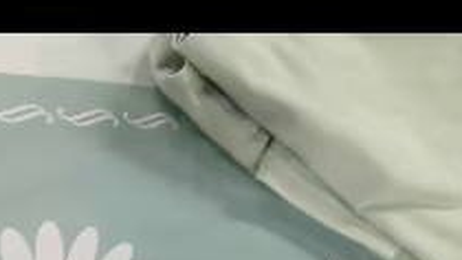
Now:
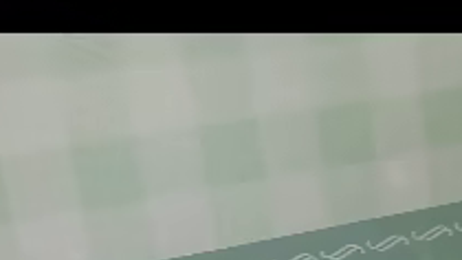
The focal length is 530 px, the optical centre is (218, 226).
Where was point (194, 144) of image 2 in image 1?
out of view
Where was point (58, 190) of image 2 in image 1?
out of view
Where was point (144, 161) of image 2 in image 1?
out of view
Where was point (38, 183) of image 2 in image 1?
out of view
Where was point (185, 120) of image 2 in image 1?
out of view
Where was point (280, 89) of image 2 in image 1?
out of view
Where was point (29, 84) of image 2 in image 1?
out of view
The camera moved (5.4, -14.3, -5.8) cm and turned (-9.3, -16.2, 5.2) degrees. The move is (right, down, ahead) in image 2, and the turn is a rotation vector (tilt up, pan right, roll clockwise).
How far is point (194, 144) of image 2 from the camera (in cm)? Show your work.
Same point in image 1: out of view, so can't triangulate
Depth by eye ≈ 32.9 cm
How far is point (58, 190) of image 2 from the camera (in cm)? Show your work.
Same point in image 1: out of view, so can't triangulate
Depth by eye ≈ 31.2 cm
